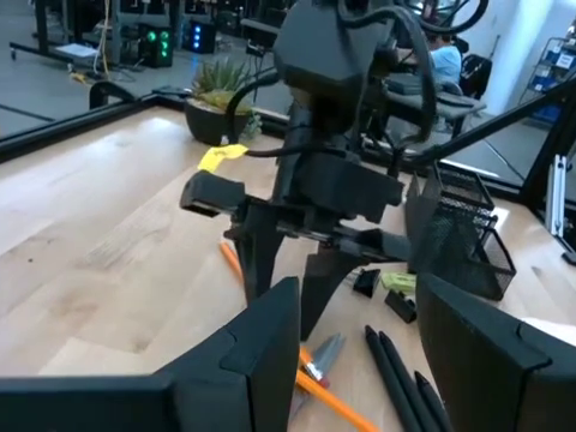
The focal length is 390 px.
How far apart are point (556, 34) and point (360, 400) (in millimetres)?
5504

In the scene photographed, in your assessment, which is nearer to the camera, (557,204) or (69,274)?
(69,274)

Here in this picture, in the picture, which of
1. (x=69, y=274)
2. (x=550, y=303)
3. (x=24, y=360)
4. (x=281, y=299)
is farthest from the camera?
(x=550, y=303)

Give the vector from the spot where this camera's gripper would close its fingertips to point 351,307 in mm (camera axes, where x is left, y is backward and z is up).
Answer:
(-38, -235, -62)

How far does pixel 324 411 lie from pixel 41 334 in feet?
0.621

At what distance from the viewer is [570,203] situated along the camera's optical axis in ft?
2.319

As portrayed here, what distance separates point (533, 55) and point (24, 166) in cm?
541.7

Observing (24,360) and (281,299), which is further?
(24,360)

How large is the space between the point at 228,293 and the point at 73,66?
406.2cm

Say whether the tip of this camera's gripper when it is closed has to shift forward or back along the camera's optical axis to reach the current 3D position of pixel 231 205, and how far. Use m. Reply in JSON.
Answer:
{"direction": "forward", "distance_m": 0.149}

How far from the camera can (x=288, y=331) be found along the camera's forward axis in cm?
8.3

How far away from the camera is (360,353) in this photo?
297mm

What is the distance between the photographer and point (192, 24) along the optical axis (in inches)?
192.09

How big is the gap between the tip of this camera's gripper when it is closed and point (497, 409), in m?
0.050

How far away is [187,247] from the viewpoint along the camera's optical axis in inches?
14.75

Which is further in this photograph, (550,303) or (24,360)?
(550,303)

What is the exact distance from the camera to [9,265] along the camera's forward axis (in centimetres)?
30.9

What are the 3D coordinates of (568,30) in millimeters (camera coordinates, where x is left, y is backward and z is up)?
(-3223, -4192, 2137)

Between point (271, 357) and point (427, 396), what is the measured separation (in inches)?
9.45

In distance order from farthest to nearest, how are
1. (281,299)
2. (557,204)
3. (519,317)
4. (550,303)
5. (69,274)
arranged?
(557,204) > (550,303) > (519,317) > (69,274) > (281,299)

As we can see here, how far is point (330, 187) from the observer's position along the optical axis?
24.2cm

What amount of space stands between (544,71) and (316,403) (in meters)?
5.458

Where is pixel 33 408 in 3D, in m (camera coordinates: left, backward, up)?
(0.023, -0.037, -0.018)

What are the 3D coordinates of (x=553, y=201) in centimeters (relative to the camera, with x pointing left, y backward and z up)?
(-46.1, -63.3, 2.6)

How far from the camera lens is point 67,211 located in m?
0.387

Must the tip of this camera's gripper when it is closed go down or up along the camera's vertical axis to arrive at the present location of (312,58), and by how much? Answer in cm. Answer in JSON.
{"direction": "up", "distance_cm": 11.2}

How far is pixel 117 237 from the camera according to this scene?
368 millimetres
